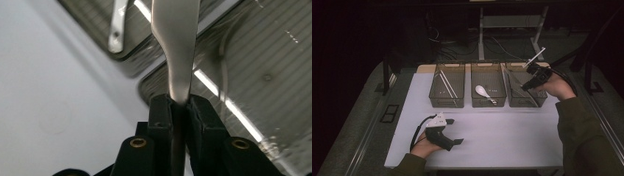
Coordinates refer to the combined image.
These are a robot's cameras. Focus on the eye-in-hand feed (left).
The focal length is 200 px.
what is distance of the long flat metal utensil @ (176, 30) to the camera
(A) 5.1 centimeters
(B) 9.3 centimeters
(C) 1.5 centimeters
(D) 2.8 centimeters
(B) 9.3 centimeters
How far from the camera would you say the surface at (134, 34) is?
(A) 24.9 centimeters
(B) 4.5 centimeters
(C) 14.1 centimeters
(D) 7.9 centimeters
(A) 24.9 centimeters
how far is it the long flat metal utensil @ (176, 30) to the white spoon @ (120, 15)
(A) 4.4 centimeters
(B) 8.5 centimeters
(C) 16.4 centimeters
(C) 16.4 centimeters
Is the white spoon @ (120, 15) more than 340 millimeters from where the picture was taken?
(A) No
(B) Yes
(A) No
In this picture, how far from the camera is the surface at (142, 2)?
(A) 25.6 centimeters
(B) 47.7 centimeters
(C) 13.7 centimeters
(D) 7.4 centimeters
(A) 25.6 centimeters
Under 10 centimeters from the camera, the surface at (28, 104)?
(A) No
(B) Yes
(A) No
